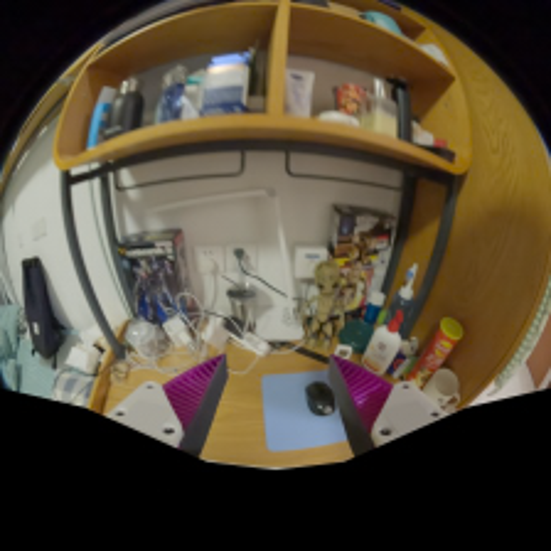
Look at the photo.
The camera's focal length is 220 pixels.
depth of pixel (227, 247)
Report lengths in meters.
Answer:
0.60 m
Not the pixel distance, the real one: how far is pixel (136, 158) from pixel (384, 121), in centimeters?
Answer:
47 cm
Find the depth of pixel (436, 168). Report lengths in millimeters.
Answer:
312 mm
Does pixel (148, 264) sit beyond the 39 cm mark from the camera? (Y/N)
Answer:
Y
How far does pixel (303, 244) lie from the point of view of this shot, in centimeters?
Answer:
62 cm
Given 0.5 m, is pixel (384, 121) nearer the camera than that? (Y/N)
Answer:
Y
